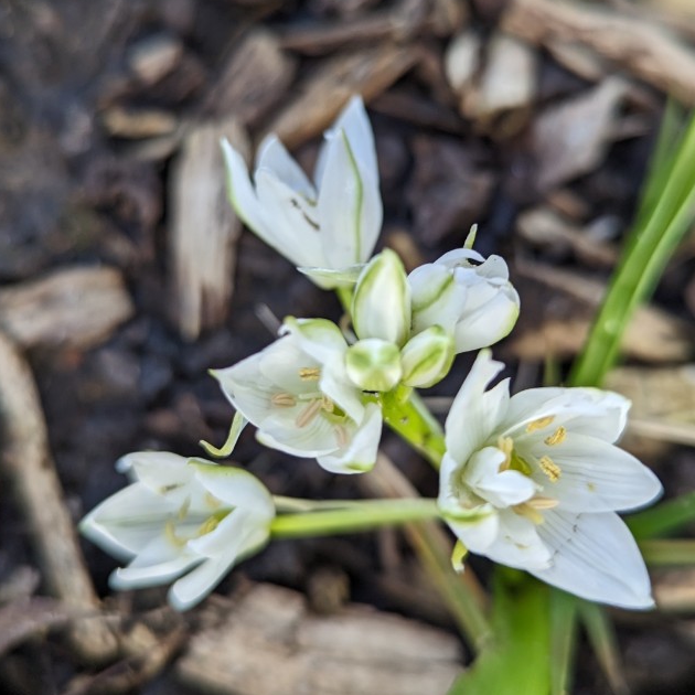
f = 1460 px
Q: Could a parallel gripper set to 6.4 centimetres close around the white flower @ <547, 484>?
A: yep
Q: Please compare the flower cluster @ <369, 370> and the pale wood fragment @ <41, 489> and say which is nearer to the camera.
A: the flower cluster
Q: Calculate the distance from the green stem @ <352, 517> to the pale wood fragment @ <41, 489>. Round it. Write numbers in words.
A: four centimetres
